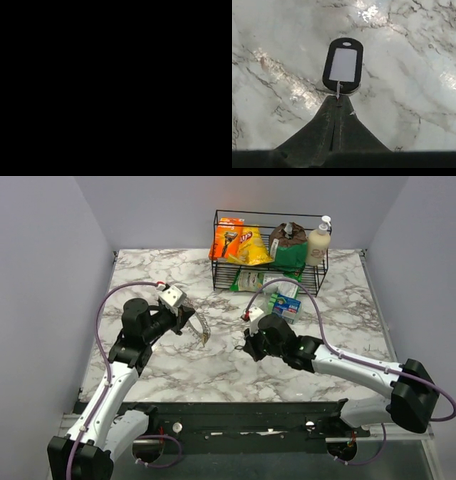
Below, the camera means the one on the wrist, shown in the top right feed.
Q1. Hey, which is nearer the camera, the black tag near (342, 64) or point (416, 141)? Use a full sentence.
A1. Of the black tag near (342, 64) and point (416, 141), the lower depth value goes to the black tag near (342, 64).

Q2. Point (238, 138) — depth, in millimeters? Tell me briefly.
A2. Measured from the camera, point (238, 138) is 288mm away.

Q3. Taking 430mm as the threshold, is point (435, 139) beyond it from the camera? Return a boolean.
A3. False

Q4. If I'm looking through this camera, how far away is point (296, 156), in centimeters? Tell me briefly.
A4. From the viewpoint of this photo, point (296, 156) is 7.4cm away.

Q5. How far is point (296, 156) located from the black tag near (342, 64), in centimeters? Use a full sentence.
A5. Going straight from point (296, 156) to the black tag near (342, 64) covers 9.7cm.

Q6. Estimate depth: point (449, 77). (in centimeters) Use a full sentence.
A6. From where the picture was taken, point (449, 77) is about 25.1cm away.

